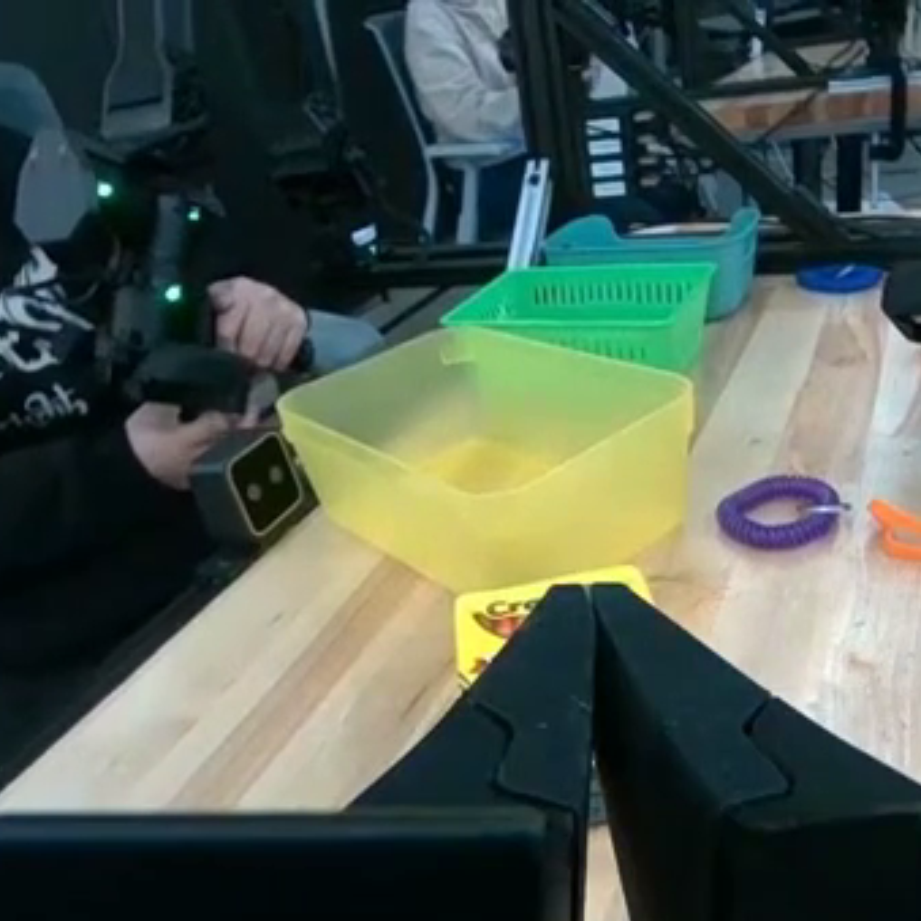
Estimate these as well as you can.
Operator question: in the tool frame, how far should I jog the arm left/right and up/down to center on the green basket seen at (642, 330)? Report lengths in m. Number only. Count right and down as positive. 0.058, 0.036
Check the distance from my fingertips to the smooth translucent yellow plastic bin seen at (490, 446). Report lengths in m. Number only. 0.403
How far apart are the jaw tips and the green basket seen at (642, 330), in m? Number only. 0.407
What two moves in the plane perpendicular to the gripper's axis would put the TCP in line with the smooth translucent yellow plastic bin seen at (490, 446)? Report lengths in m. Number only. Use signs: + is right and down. -0.028, 0.102
